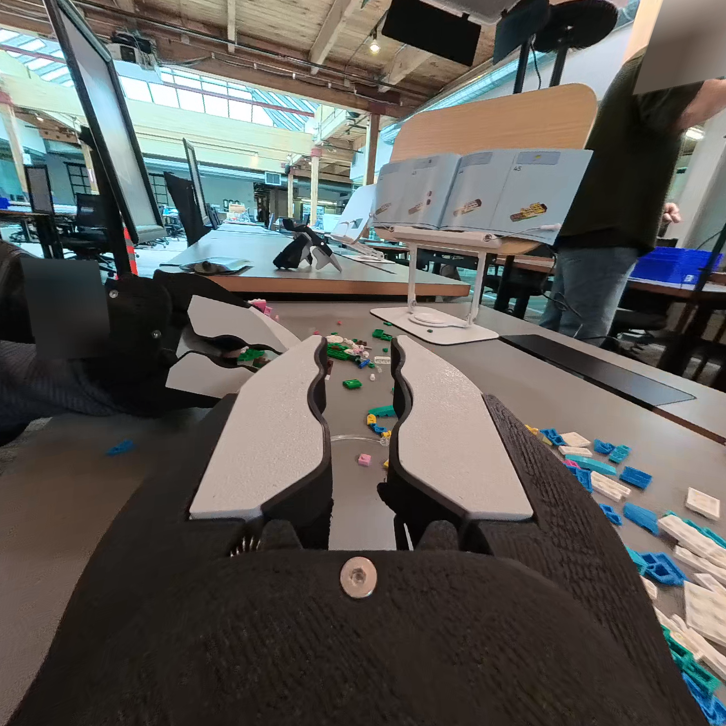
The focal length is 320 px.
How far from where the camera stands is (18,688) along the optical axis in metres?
0.115

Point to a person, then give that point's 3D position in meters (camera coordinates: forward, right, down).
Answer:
(620, 186), at (1.198, 0.979, -0.674)

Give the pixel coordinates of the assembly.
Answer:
(249,354)

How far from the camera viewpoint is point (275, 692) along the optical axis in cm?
3.9

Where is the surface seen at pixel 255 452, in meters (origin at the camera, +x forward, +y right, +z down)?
(0.074, -0.025, 0.021)

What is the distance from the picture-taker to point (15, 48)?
4.188 m

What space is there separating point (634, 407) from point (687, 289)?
4.425 ft

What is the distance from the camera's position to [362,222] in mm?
1111

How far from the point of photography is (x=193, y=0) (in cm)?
386.5

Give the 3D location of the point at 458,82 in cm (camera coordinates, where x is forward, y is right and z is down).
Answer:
(484.4, 147.4, -436.3)

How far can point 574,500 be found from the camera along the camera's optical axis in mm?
65

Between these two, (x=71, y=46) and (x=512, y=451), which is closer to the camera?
(x=512, y=451)

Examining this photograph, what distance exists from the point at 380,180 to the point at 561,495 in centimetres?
70.4

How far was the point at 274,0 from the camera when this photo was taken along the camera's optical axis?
3.782 m

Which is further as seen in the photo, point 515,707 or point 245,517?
point 245,517

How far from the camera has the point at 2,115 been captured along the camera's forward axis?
460.1cm

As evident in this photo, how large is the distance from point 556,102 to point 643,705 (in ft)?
2.050

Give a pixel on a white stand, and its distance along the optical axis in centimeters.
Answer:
(432, 235), 53.9 centimeters

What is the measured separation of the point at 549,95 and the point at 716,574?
1.894 feet

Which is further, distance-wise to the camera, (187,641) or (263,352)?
(263,352)
